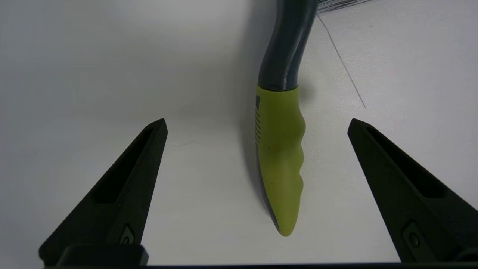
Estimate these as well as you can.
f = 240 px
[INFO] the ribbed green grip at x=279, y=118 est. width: 3cm
